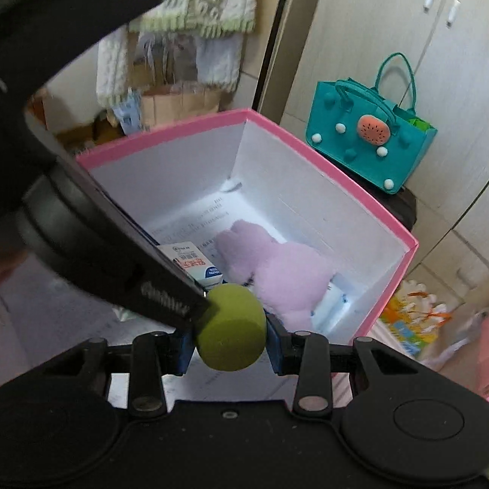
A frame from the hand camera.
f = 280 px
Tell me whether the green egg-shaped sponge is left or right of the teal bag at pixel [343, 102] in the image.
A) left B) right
A
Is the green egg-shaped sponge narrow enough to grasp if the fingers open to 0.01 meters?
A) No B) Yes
A
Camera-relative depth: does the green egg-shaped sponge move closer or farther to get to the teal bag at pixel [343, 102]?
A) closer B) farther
B
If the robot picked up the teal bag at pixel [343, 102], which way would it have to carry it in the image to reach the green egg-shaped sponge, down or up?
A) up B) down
B
